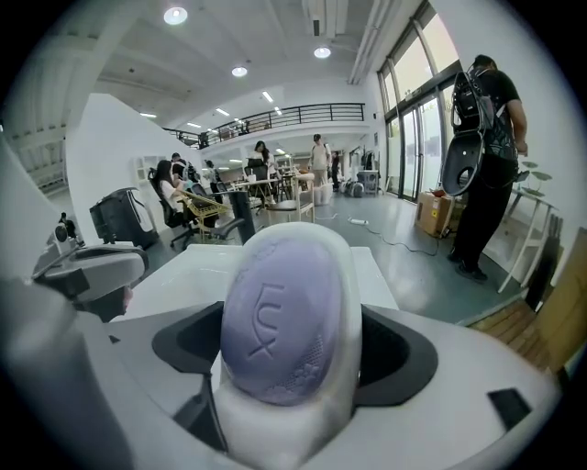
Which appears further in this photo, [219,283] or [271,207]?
[271,207]

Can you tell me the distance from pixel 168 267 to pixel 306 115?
6486 millimetres

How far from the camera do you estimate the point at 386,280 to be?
848mm

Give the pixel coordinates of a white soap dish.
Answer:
(352, 275)

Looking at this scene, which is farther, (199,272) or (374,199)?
(374,199)

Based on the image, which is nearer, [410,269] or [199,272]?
[199,272]

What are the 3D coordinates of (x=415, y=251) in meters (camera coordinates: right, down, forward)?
(1.215, 0.138, 1.090)

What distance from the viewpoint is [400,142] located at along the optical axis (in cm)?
284.6

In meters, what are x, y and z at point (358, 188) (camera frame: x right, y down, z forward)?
(1.867, -1.355, 3.573)

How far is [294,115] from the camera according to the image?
4.523m

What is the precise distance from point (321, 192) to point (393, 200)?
6.821 feet

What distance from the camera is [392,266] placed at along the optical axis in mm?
963

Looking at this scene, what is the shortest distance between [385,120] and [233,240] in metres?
5.524

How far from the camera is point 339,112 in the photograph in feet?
13.804

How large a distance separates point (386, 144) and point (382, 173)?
3.273ft

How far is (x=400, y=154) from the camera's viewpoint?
300.2 centimetres

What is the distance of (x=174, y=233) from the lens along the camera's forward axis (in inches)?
89.88

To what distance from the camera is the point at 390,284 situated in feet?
2.670

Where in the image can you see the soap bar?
(275,321)
